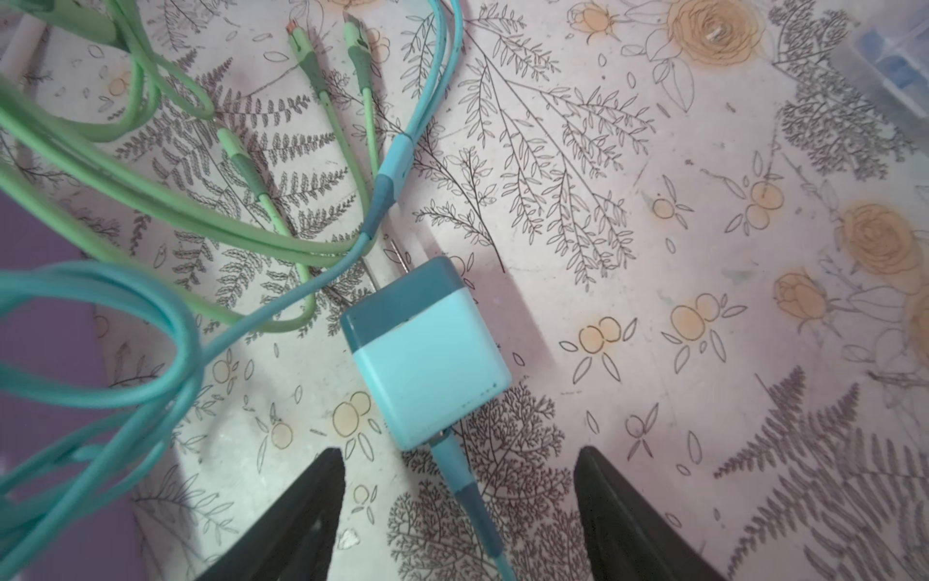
Query: Is the arm lined up on the plug @ (427, 352), give or take 4 centimetres?
Result: Yes.
